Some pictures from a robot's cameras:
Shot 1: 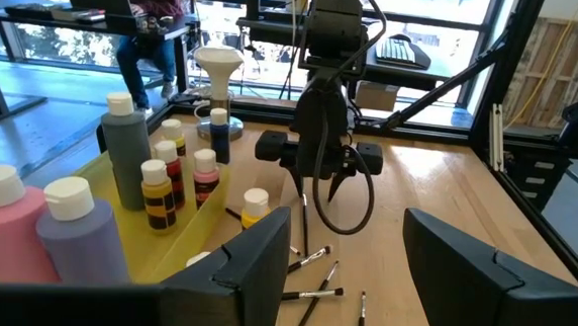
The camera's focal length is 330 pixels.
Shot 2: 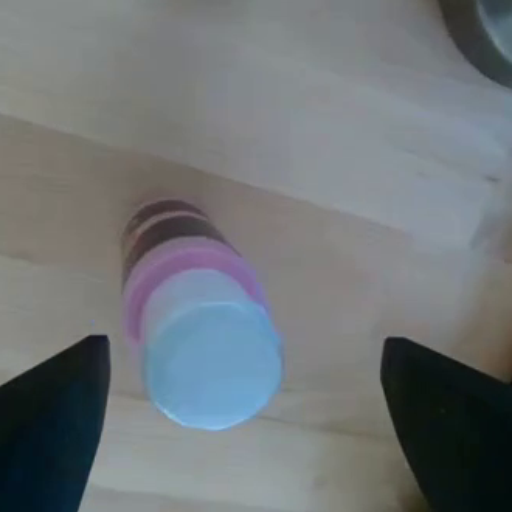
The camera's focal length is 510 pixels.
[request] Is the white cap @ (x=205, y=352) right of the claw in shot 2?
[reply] no
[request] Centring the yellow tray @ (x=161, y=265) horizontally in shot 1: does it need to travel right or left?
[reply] right
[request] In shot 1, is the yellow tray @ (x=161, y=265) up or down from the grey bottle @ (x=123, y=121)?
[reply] down
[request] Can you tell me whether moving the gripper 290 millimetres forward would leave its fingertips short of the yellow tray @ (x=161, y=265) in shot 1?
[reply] no
